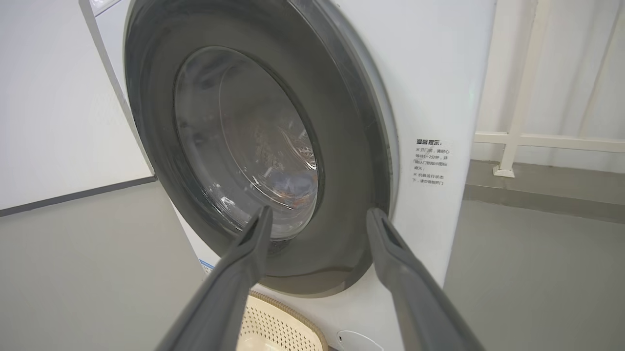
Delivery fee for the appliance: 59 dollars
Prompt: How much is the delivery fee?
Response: 59 dollars

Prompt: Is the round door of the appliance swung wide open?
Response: No, it's shut.

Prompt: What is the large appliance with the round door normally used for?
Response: Washing clothes

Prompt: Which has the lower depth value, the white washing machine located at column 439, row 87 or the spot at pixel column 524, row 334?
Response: The white washing machine located at column 439, row 87.

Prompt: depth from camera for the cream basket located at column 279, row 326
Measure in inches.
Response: 18.4 inches.

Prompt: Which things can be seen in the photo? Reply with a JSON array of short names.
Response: ["washing machine", "basket", "gripper fingers", "railing", "floor"]

